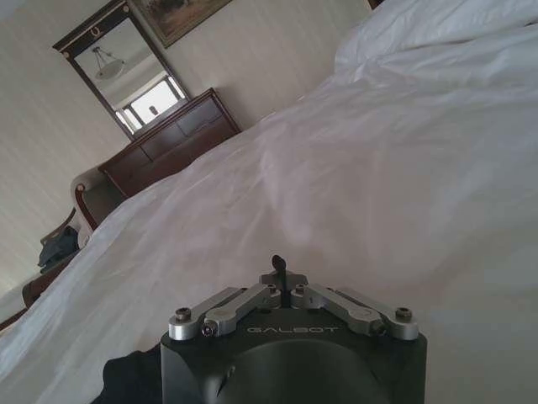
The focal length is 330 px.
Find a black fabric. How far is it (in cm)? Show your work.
Position in the image: (62, 244)
Edges: (39, 259), (77, 234)
Size in the image = √((77 − 39)² + (259 − 234)²) = 45 px
Physical size ≈ 37.8 cm
Depth = focal length × physical size / size in the image = 330 × 37.8 / 45 = 277.2 cm
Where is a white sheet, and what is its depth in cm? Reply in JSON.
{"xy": [391, 185], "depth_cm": 28.4}
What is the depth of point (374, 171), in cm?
32.0
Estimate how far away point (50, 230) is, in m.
3.327
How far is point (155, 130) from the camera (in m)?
2.659
